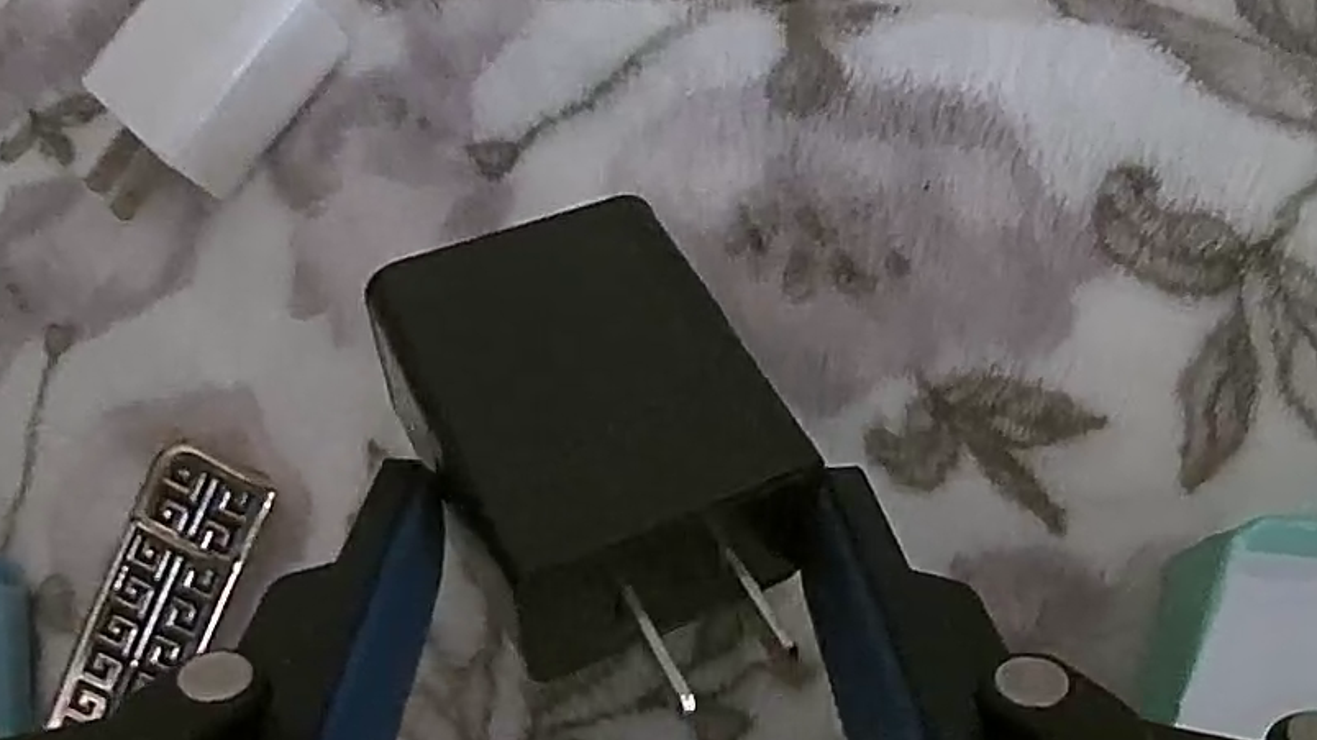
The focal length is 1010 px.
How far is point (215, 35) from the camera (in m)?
0.184
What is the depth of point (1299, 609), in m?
0.113
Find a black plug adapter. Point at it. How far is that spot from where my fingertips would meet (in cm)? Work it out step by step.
Where the fingertips would meet: at (619, 499), depth ≈ 12.9 cm
Black plug adapter: at (578, 394), depth ≈ 11.1 cm
Ahead = object depth − fingertip depth = 11.1 − 12.9 = -1.8 cm
Right of the fingertips ≈ -0.5 cm
Down from the fingertips ≈ -1.7 cm
Distance = √(ahead² + right² + down²) = √((-1.8)² + (-0.5)² + (-1.7)²) = 2.5 cm
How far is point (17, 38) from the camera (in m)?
0.223
